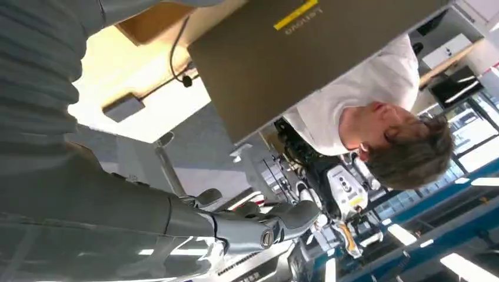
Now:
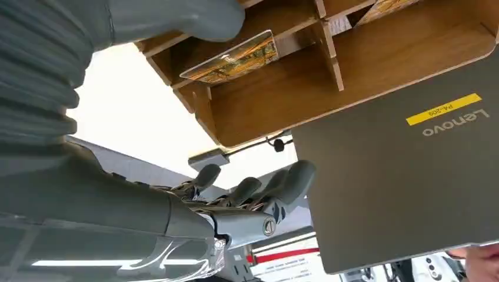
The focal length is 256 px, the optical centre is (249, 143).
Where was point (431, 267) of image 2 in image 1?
[344, 183]
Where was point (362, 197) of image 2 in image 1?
[251, 86]
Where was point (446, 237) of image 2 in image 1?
[303, 92]
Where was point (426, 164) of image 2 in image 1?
[289, 52]
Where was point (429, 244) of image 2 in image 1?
[294, 100]
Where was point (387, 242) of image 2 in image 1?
[269, 108]
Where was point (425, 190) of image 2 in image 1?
[289, 68]
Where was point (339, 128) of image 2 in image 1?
[229, 45]
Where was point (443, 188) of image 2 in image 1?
[300, 64]
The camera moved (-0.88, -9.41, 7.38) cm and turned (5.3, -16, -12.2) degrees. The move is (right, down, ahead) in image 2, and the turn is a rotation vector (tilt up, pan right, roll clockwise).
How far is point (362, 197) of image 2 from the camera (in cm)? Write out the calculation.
Same point in image 1: (251, 86)
Lens distortion: small
Corrected for the turn = (251, 86) rotated by (-5.3, 16, 12.2) degrees = (334, 118)
Shift in y = 118 - 197 = -79 px
Pixels from centre = 118 - 143 = -25 px
Depth = (focal length × move down - pixels from centre × move ahead) / shift = (256 × (-9.41) - (-25) × 7.38) / (-79) = (-2408.96 - (-184.5)) / (-79) = -2224.46 / (-79) = 28.2 cm
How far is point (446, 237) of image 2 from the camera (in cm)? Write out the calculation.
Same point in image 1: (303, 92)
Lens distortion: small
Corrected for the turn = (303, 92) rotated by (-5.3, 16, 12.2) degrees = (391, 134)
Shift in y = 134 - 237 = -103 px
Pixels from centre = 134 - 143 = -9 px
Depth = (focal length × move down - pixels from centre × move ahead) / shift = (256 × (-9.41) - (-9) × 7.38) / (-103) = (-2408.96 - (-66.42)) / (-103) = -2342.54 / (-103) = 22.7 cm
